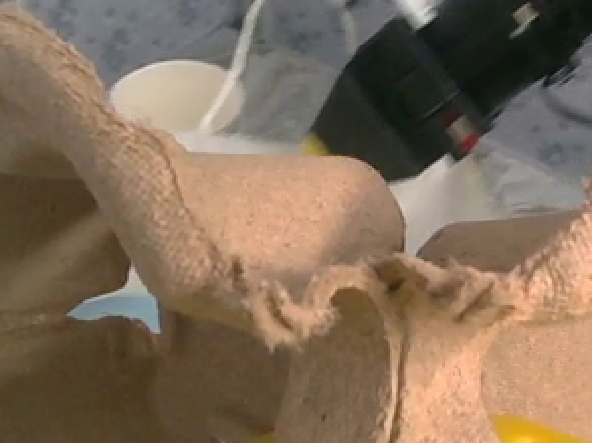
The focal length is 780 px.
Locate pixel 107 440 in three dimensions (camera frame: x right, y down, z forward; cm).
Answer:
(-2.7, 3.2, 12.1)

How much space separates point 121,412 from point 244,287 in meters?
0.07

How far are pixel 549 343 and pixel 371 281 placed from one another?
0.06m

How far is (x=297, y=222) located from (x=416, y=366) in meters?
0.02

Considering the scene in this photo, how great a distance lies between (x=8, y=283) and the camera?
11.3 cm

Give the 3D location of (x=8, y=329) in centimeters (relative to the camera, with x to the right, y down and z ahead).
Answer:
(-4.0, 1.5, 11.6)

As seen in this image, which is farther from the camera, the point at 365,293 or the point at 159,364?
the point at 159,364

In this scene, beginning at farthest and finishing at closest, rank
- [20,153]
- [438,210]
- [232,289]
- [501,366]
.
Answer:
[438,210]
[501,366]
[20,153]
[232,289]

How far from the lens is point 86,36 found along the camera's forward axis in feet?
2.64

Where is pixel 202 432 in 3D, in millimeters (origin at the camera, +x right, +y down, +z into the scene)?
(-13, 31, 119)

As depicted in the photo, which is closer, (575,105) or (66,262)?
(66,262)

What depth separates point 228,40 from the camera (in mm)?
948

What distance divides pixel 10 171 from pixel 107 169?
0.03 m

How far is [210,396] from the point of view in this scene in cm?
11.6

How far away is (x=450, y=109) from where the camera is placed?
0.33 metres

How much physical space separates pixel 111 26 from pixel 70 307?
0.76 m

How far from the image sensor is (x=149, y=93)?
0.55 metres

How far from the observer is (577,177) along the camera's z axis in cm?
84.2

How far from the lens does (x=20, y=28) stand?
0.07m

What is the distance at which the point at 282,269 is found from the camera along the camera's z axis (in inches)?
2.73

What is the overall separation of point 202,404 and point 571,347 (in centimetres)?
5.6

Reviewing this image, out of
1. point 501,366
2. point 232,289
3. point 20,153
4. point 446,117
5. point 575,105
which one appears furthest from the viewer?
point 575,105

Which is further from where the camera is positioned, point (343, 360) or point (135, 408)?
point (135, 408)
